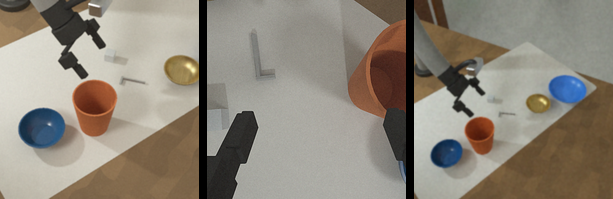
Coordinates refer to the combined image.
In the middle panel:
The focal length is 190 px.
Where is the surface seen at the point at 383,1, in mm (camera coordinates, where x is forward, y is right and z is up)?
(236, 101, 127)

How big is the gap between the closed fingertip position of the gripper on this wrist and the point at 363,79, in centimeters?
4.8

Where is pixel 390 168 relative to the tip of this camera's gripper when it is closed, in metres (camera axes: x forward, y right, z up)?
(0.100, 0.094, -0.072)

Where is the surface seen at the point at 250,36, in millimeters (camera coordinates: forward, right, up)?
(225, -66, 75)

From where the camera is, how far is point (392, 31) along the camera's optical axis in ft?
0.462

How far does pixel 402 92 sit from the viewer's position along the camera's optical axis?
20.5 cm

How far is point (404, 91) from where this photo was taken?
20.2 cm

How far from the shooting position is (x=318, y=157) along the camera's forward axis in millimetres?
219

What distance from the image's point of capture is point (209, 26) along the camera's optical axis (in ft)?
0.732

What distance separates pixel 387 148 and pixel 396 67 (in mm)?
98

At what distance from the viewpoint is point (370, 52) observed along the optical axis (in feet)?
0.433

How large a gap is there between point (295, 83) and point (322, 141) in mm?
77

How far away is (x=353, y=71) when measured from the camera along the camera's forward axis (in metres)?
0.228

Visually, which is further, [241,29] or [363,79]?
[241,29]

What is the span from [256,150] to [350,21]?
0.635 feet

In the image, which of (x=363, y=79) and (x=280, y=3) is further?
(x=280, y=3)

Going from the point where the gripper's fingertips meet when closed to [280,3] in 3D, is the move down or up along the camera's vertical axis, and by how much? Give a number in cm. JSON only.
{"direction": "up", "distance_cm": 13.0}

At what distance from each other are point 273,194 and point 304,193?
35mm

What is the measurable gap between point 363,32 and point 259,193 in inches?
9.00

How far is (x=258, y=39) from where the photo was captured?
0.738 ft

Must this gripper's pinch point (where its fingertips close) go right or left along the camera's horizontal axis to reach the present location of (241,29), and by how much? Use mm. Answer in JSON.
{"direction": "left", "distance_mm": 86}

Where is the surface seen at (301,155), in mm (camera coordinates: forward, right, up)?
(218, -5, -66)

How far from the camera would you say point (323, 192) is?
21.7 centimetres

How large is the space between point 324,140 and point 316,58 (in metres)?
0.099
